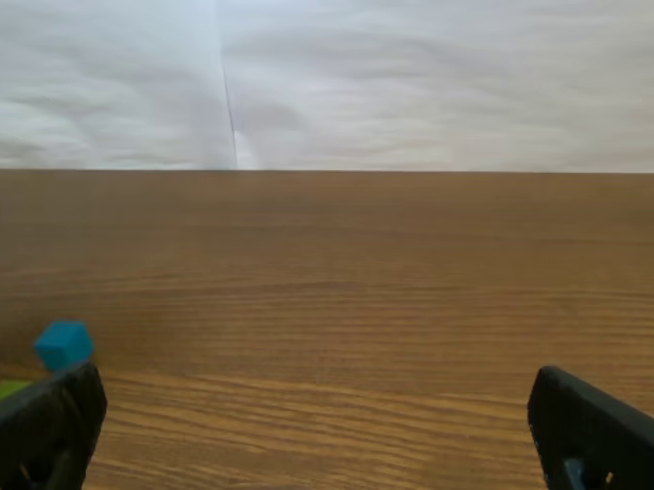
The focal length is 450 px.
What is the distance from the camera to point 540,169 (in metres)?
0.60

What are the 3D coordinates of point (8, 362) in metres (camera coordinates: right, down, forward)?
(-0.253, 0.094, 0.344)

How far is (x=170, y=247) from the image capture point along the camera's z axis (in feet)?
1.58

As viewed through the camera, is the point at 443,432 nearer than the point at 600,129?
Yes

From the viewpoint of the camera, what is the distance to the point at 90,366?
0.09 meters

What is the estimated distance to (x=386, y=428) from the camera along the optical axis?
0.28m

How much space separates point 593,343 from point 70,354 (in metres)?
0.39

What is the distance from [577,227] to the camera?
1.573 feet

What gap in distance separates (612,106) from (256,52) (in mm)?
440

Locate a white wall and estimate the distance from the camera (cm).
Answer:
(453, 82), 55.3 cm

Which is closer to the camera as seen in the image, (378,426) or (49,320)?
(378,426)

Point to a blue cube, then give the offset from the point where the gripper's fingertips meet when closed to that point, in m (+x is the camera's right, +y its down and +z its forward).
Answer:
(63,345), offset (-0.193, 0.043, 0.224)

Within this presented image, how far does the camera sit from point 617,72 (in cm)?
52.5

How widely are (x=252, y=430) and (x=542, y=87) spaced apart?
50.8 cm

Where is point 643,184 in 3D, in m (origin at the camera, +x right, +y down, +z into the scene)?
(0.390, -0.075, 0.558)

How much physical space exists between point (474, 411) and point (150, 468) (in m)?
0.21

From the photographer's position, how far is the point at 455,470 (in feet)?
0.85

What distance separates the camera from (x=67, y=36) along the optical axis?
58.4cm

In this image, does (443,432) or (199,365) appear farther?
(199,365)
